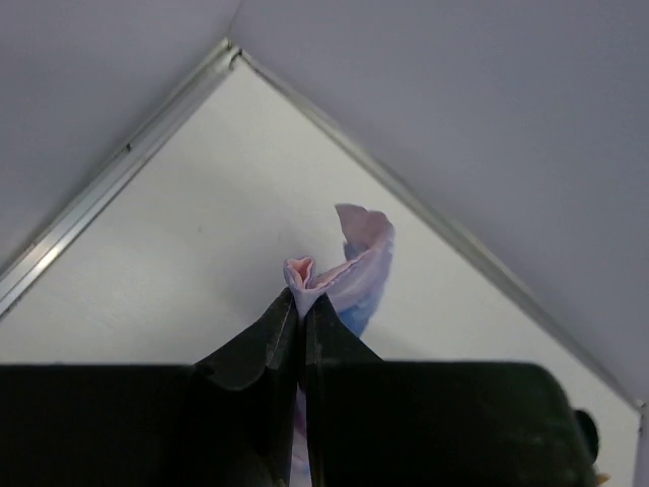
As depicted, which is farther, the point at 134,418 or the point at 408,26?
the point at 408,26

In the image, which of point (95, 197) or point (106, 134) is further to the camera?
point (95, 197)

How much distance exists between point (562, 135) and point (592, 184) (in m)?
0.086

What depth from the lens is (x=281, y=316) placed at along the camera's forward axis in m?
0.110

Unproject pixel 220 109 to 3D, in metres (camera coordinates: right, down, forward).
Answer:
(-0.146, -0.205, 0.577)

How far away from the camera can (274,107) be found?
0.623 m

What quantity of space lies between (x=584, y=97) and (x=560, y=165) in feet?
0.334

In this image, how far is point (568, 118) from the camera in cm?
45.1

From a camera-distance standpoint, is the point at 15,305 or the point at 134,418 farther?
the point at 15,305

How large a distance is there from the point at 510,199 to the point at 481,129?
13.2cm

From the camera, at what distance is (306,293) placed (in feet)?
0.428

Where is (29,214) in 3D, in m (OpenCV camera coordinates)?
(-0.288, -0.034, 0.389)

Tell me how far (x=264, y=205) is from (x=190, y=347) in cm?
21.9

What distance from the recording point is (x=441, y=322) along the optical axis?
68.2 cm

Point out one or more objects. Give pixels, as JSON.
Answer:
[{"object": "placemat", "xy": [360, 264]}]

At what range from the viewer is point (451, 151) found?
1.879 ft

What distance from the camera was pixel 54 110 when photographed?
305 mm

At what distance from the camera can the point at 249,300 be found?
528 mm
